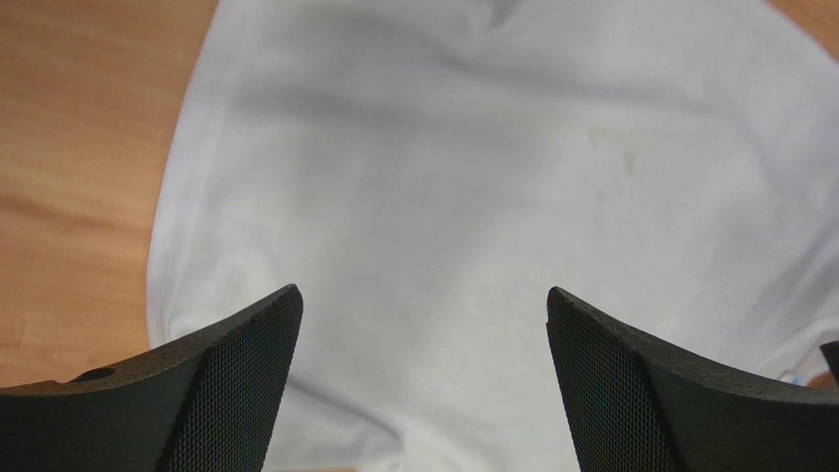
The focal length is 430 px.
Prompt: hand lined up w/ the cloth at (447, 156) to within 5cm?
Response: yes

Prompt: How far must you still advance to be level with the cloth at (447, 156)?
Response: approx. 4.1in

